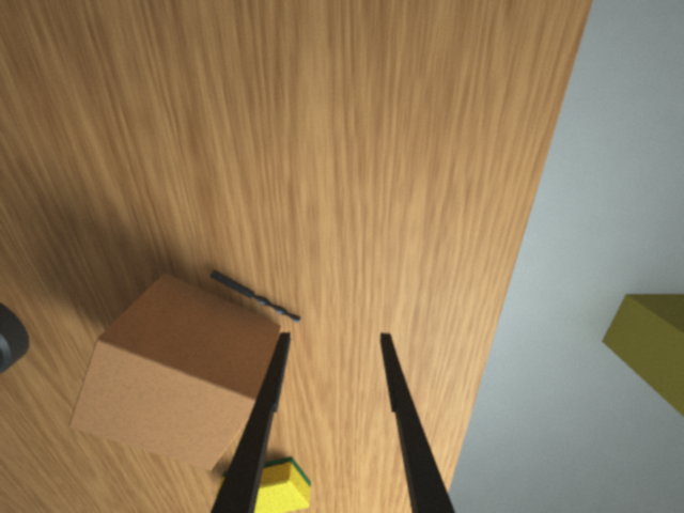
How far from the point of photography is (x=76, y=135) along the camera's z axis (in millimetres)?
195

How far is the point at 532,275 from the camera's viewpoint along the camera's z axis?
1.247m

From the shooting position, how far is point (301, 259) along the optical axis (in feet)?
0.774

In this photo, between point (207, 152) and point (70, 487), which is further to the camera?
point (70, 487)

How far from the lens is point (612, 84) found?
36.94 inches

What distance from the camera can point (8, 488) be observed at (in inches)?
15.08

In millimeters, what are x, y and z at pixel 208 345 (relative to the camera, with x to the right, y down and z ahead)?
(-92, 61, 209)

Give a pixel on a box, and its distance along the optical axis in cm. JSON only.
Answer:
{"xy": [176, 373], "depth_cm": 18.5}

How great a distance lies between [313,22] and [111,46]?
11.6 centimetres

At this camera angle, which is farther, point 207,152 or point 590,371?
point 590,371

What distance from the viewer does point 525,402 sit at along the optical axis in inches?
62.99

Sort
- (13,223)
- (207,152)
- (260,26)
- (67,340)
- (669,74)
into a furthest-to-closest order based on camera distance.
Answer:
(669,74), (67,340), (13,223), (207,152), (260,26)

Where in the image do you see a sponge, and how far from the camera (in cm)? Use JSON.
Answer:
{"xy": [281, 487], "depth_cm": 33.4}

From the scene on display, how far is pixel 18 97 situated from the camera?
0.607 feet

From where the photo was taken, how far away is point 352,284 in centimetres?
24.7

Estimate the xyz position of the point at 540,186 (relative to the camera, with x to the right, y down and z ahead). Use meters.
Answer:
(0.704, -0.249, 1.081)

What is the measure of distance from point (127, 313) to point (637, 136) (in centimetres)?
144.4

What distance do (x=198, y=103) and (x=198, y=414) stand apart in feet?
0.654

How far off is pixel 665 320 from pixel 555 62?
4.867 ft
